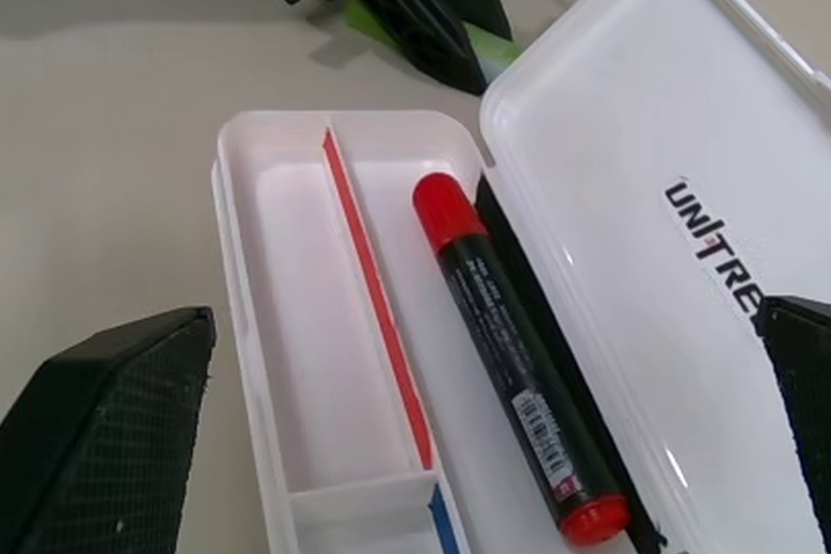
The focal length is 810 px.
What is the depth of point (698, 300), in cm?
20.0
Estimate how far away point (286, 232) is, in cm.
25.5
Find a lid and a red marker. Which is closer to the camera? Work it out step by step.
Lid: pixel (686, 177), depth: about 21.0 cm
Red marker: pixel (585, 501), depth: about 18.4 cm
Compare the depths: 18.4 < 21.0
Closer to the camera: red marker
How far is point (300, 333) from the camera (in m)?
0.232
